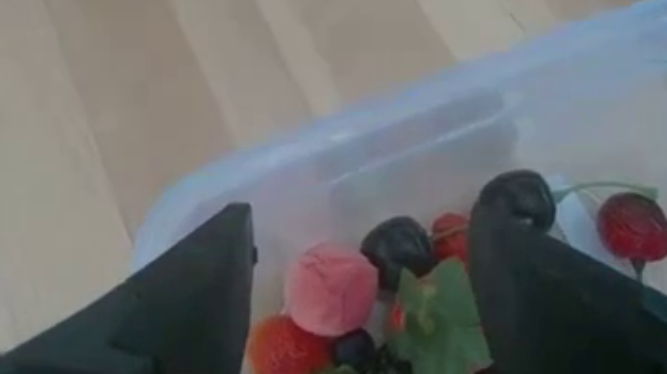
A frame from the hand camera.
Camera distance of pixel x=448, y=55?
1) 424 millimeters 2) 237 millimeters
2) 237 millimeters

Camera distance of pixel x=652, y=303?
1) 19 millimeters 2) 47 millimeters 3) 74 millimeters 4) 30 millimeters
3) 74 millimeters

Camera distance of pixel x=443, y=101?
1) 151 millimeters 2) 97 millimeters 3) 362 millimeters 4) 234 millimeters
1) 151 millimeters

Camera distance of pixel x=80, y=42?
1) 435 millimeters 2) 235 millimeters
2) 235 millimeters

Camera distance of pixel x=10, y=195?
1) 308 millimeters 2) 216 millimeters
2) 216 millimeters

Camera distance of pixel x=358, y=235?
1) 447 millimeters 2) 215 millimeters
2) 215 millimeters

